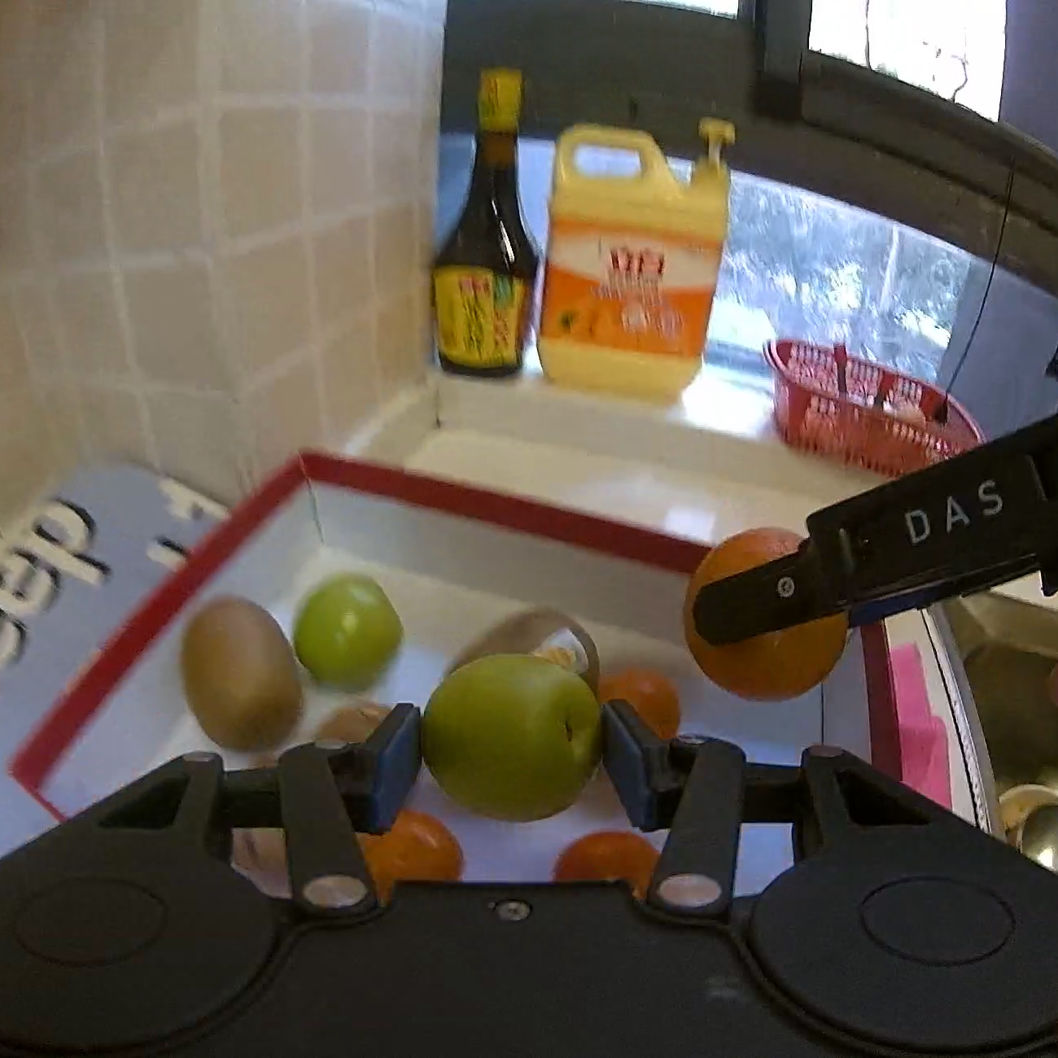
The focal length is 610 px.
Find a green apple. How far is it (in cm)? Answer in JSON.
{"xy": [509, 737], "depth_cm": 12.9}
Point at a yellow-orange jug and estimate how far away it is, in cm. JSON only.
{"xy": [631, 261], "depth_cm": 42.0}
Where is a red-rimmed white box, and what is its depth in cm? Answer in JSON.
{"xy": [493, 501], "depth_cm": 29.1}
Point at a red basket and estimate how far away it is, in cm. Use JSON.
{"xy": [867, 416], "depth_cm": 41.0}
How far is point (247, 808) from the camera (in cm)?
8.8
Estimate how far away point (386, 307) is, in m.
0.407
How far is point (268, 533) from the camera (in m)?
0.296
